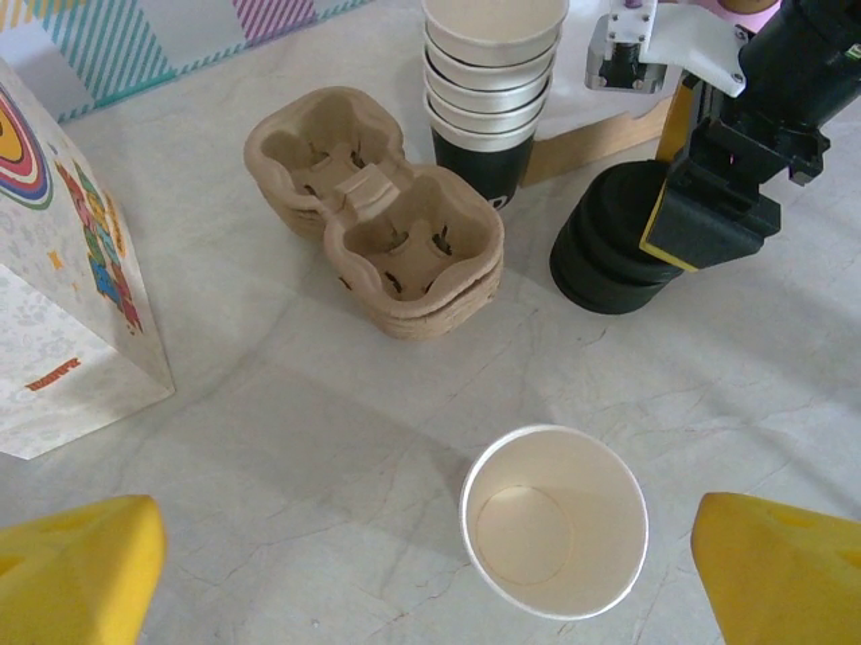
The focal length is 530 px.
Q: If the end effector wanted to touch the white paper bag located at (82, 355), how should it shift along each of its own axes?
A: left 20.1 cm, down 8.0 cm, forward 20.2 cm
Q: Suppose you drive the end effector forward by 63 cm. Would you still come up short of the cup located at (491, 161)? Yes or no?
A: no
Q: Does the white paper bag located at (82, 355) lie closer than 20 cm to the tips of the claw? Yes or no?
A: no
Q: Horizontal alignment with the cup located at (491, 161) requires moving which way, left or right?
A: right
